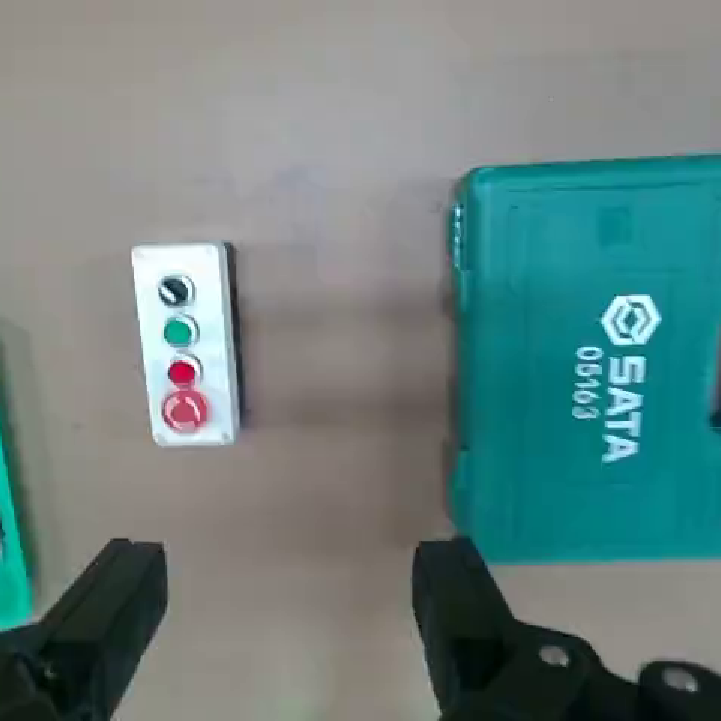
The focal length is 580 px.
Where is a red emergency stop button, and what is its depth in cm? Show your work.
Location: (184, 406)
Endpoints: (162, 410), (208, 410)
Apparent size = 208 − 162 = 46 px
True size ≈ 3.7 cm
Depth = focal length × true size / apparent size = 580 × 3.7 / 46 = 46.7 cm
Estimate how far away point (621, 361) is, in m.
0.464
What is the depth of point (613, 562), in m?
0.595
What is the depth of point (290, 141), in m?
0.500
